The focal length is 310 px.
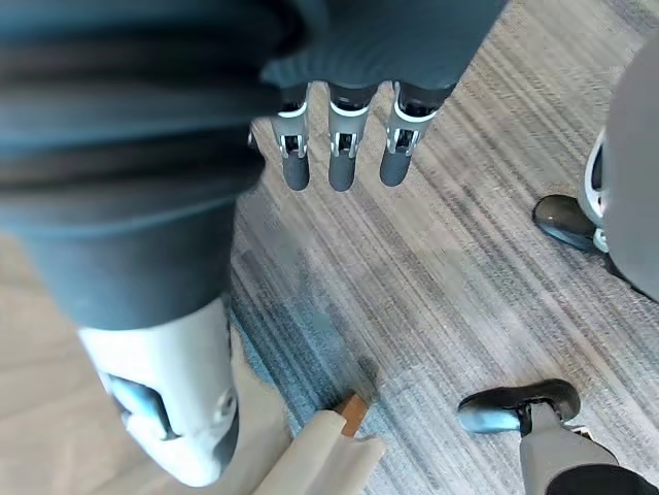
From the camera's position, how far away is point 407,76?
76 millimetres

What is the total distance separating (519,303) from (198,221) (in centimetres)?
61.2

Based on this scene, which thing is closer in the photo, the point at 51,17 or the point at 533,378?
the point at 51,17

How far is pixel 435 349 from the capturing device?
586mm

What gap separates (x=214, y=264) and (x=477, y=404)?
633 millimetres

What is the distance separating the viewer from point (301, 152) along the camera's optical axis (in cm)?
15.4

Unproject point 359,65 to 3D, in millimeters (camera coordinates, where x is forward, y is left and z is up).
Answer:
(69, -9, 43)

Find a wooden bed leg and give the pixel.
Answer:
[352, 413]

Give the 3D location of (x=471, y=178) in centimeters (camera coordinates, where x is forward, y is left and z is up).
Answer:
(56.4, -27.2, 14.6)

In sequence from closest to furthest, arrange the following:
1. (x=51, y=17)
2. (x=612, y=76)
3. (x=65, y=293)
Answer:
(x=51, y=17) → (x=65, y=293) → (x=612, y=76)

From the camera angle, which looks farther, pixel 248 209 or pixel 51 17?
pixel 248 209

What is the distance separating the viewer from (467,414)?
0.567 metres

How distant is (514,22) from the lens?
1.789 ft

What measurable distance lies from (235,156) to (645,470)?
0.784m

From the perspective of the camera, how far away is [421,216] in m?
0.592

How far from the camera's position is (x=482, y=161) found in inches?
21.93

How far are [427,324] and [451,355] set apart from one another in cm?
6.9

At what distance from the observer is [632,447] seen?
490 mm
